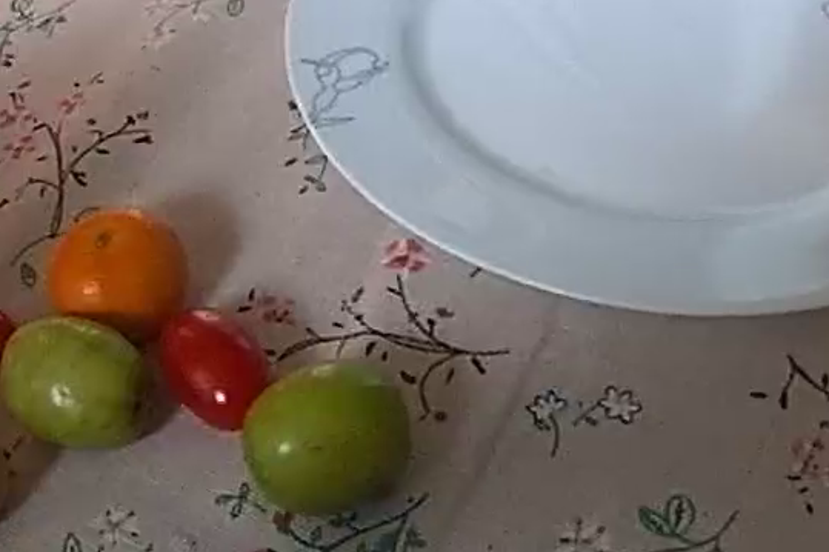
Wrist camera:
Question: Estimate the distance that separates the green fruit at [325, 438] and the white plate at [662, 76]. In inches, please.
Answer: 5.8

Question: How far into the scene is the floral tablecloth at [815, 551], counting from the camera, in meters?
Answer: 0.213

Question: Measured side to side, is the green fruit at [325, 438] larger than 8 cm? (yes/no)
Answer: no

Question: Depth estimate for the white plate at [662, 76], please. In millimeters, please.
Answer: 285

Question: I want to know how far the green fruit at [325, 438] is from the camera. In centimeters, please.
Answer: 21.5

